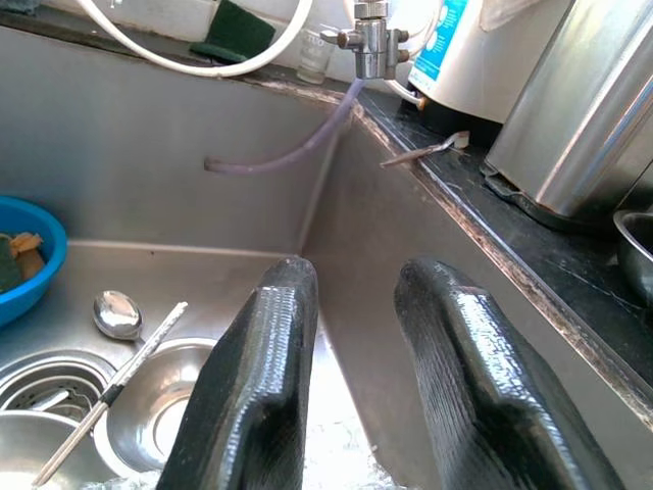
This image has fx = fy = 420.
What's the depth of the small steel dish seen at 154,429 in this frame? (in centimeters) 33.7
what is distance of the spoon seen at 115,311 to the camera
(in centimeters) 39.5
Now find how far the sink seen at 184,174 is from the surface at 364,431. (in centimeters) 32.8
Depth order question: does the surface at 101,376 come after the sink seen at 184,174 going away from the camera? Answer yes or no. No
